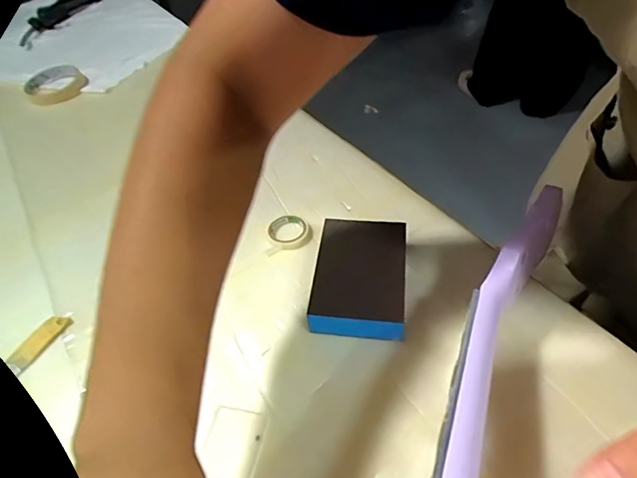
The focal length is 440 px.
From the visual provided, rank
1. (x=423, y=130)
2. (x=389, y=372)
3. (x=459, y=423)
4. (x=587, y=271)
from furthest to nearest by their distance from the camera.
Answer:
(x=423, y=130) → (x=587, y=271) → (x=389, y=372) → (x=459, y=423)

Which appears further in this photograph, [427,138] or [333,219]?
[427,138]

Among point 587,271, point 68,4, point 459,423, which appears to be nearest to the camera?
point 459,423

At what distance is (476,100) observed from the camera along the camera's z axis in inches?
68.53

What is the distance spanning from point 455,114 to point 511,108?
25.0 cm

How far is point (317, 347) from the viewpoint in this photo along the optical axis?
0.322 meters

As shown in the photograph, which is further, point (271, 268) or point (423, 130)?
point (423, 130)

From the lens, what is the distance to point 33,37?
0.730m

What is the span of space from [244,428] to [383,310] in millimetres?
122

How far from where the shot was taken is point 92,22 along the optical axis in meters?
0.739

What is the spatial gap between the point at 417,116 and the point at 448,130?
16.8cm

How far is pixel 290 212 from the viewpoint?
412 millimetres

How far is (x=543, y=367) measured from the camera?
29.3cm

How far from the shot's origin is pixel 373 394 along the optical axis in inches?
11.55

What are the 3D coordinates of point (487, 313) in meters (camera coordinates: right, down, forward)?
(0.104, 0.046, 0.268)

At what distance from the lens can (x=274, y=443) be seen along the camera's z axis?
27.8 cm

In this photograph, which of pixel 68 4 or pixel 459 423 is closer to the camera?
pixel 459 423

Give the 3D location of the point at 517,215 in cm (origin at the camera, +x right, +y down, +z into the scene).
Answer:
(82.9, -9.8, 181.4)

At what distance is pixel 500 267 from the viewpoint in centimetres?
28.9

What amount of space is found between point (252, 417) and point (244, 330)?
2.54 inches

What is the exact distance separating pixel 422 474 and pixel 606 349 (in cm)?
15.2

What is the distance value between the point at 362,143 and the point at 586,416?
1.409 meters

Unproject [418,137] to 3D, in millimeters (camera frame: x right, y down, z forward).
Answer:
(393, -399, 1707)
